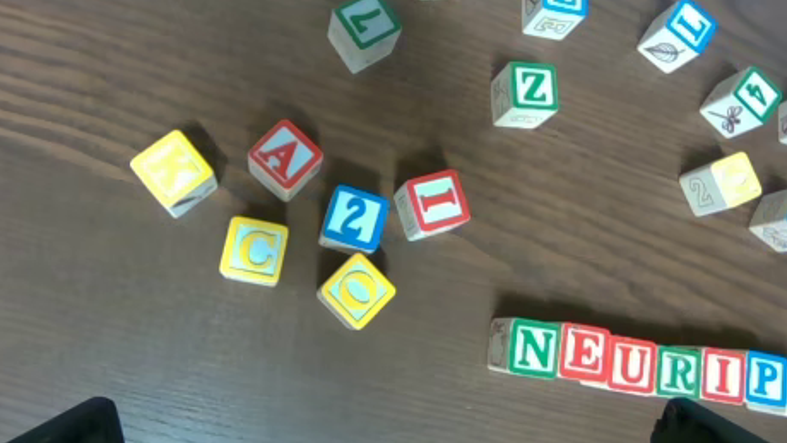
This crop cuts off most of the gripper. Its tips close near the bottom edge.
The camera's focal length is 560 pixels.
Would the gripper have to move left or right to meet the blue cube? Left.
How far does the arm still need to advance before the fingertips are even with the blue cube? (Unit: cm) Roughly 19.7 cm.
